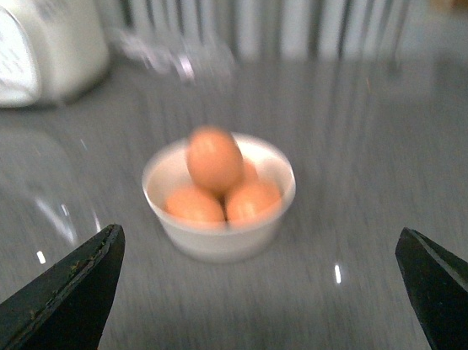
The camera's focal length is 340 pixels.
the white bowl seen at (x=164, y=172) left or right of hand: left
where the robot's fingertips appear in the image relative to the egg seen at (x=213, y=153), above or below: below
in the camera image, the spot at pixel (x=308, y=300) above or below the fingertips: below
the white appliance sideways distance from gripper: 25.8 centimeters left
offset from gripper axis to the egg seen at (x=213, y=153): 1.9 centimeters left, then 4.9 centimeters down
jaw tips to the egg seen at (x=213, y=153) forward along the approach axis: 14.2 centimeters
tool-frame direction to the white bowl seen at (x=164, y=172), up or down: down
